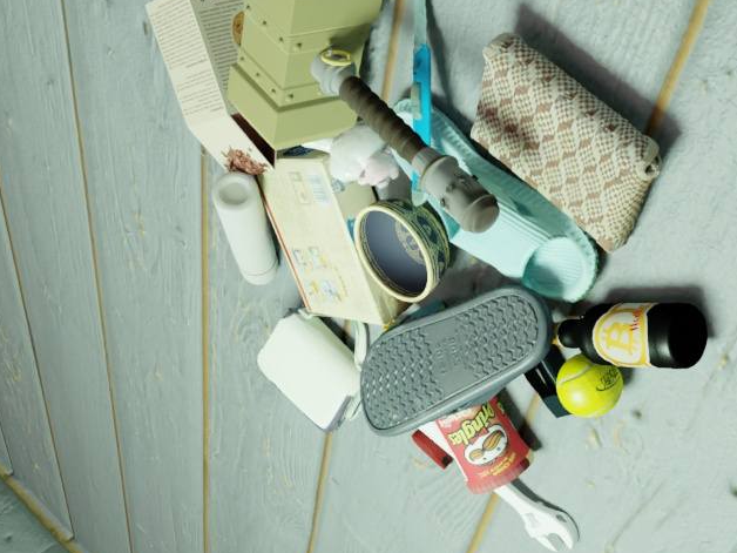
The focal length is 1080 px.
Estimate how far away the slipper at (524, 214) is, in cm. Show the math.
Opposite edges: (401, 159), (572, 302)
Actual size across the line of sight ~ 21.6 cm
Size in pixels = sqrt((572 - 401)**2 + (302 - 159)**2) = 223 px
Depth = focal length * actual size / size in pixels = 1080 * 21.6 / 223 = 104.6 cm
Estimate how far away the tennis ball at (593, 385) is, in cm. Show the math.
Opposite edges: (555, 385), (623, 385)
Actual size across the line of sight ~ 6.8 cm
Size in pixels = 623 - 555 = 68 px
Depth = focal length * actual size / size in pixels = 1080 * 6.8 / 68 = 108.0 cm
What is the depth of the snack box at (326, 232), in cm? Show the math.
Opposite edges: (309, 152), (356, 321)
Actual size across the line of sight ~ 20.5 cm
Size in pixels = sqrt((356 - 309)**2 + (321 - 152)**2) = 175 px
Depth = focal length * actual size / size in pixels = 1080 * 20.5 / 175 = 126.5 cm
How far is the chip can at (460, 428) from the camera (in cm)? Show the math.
Opposite edges: (477, 302), (477, 494)
Actual size across the line of sight ~ 21.9 cm
Size in pixels = 494 - 302 = 192 px
Depth = focal length * actual size / size in pixels = 1080 * 21.9 / 192 = 123.2 cm
